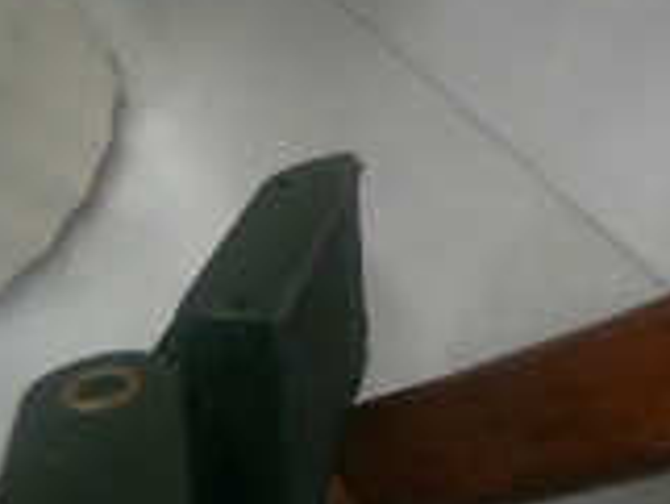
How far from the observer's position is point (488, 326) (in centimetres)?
11.7

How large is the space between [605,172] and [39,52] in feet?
0.26

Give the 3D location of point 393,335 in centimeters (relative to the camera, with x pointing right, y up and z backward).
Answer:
(0.8, -1.1, -12.2)

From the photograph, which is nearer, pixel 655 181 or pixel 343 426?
pixel 343 426

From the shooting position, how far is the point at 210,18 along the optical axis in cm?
15.5

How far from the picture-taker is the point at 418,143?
13.0 cm

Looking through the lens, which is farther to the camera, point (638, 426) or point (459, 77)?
point (459, 77)

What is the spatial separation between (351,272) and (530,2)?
6.1cm

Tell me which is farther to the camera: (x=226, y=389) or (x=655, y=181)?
(x=655, y=181)

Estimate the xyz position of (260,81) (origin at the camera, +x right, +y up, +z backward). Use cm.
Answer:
(-1.1, 2.7, -14.6)

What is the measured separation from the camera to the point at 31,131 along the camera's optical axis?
5.23 inches

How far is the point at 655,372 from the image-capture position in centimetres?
7.6

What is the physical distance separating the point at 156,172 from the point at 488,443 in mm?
83

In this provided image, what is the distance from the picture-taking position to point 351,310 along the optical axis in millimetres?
93

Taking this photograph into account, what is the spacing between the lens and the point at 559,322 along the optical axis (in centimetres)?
11.4

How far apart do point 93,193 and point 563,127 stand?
0.246 ft

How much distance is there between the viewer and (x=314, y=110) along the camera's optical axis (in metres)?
0.14

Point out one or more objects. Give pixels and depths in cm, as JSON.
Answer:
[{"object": "handle", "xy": [613, 397], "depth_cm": 7.7}]
